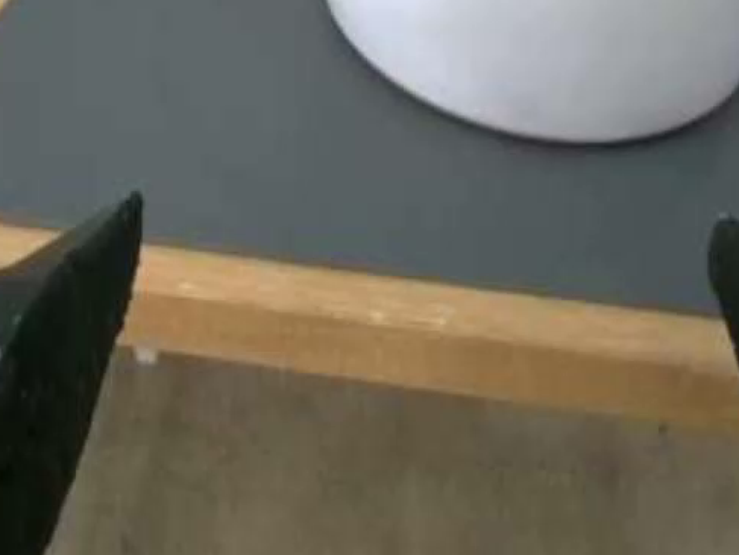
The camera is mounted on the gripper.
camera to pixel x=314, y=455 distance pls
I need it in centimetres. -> 114.1 cm
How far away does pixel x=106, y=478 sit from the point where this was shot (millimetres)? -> 1101 mm
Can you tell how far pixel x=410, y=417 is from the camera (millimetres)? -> 1190 mm
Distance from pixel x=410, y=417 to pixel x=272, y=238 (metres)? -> 0.975 m
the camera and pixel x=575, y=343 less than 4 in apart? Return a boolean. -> false
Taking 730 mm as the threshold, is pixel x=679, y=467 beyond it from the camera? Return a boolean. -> true
